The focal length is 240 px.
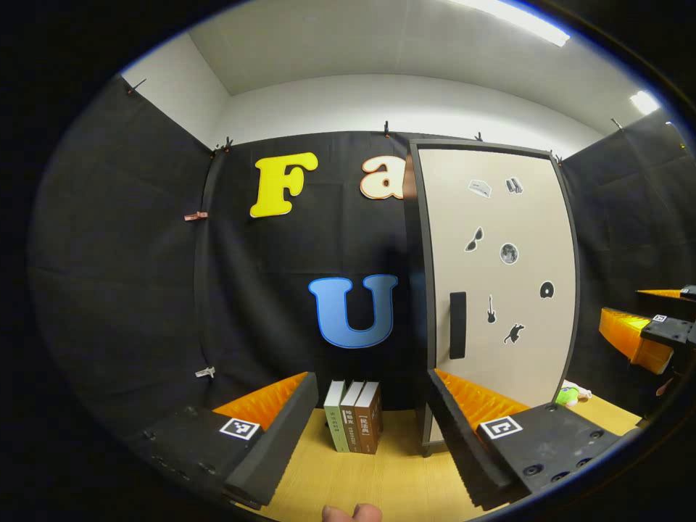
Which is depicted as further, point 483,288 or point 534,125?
point 534,125

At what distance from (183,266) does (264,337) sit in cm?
43.2

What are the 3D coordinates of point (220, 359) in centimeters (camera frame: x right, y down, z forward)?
(-52.1, 43.8, 75.1)

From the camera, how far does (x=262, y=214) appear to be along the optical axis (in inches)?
33.99

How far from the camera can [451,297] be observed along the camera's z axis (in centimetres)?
37.0

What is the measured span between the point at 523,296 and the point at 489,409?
0.401 meters

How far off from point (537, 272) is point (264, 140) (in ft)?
3.842

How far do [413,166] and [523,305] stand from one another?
0.399 m

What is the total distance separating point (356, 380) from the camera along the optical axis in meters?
0.801

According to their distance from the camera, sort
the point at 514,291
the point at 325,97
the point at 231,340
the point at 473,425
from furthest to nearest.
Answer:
1. the point at 325,97
2. the point at 231,340
3. the point at 514,291
4. the point at 473,425

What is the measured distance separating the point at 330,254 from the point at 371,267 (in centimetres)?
16.3

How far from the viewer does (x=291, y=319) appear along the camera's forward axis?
2.741 ft

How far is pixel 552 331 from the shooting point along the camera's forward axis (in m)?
0.337

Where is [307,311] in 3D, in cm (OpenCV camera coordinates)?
(-15.2, 21.2, 83.6)

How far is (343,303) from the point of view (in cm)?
83.7

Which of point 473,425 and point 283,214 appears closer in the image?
point 473,425

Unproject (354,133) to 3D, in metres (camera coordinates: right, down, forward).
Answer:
(0.014, -0.665, 0.914)

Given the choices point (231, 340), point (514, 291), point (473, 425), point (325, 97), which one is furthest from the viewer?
point (325, 97)

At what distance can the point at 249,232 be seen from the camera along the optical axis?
854mm

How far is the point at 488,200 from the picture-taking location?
0.390m

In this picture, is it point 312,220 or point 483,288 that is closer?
point 483,288

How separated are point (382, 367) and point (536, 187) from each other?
0.845m

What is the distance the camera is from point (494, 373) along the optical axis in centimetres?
35.6
